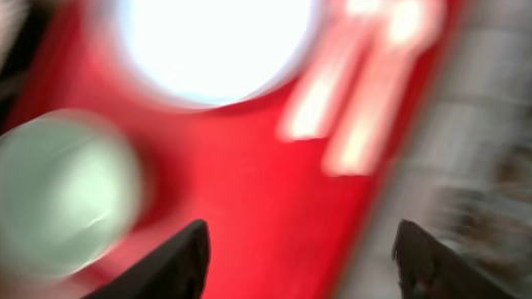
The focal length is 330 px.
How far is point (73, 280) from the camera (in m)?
0.286
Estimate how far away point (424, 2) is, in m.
0.272
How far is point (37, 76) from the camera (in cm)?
30.1
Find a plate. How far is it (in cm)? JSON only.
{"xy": [216, 14], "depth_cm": 29.0}
